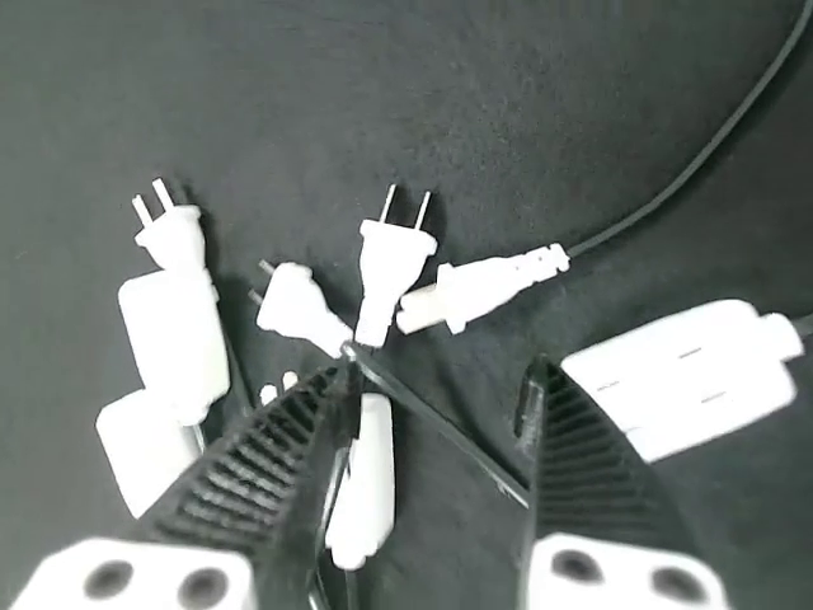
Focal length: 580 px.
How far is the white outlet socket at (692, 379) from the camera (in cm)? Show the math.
Physical size ≈ 3.1 cm
Opposite edges: (667, 317), (715, 436)
Apparent size = √((715 − 667)² + (436 − 317)²) = 128 px
Distance from the camera = focal length × physical size / apparent size = 580 × 3.1 / 128 = 14.0 cm
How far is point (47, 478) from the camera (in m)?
0.285
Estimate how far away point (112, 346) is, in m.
0.253
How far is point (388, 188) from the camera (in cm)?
18.8
